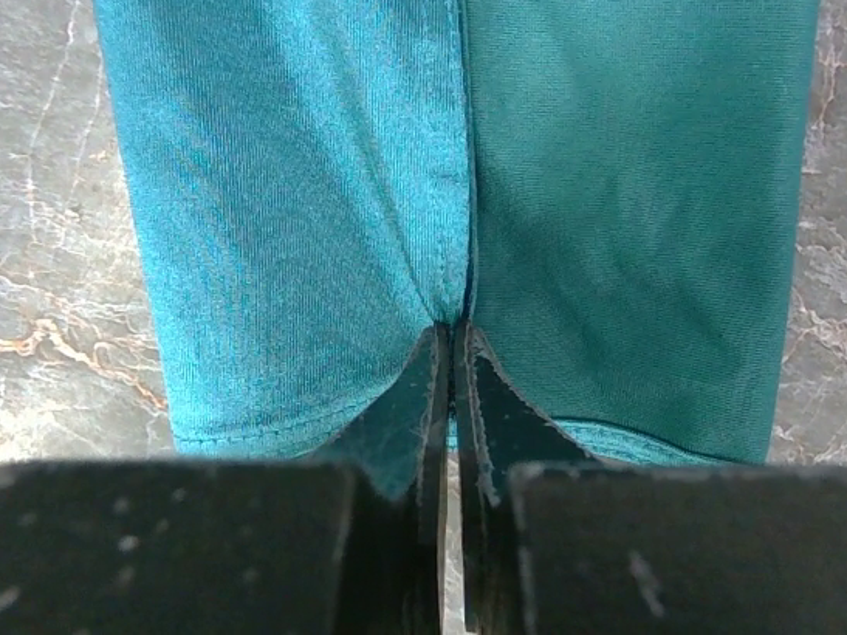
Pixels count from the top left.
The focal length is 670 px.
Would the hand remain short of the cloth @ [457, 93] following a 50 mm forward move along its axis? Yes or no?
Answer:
no
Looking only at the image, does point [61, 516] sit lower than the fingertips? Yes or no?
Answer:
yes
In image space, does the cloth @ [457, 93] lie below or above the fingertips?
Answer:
above
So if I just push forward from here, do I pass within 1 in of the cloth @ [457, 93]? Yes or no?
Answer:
no
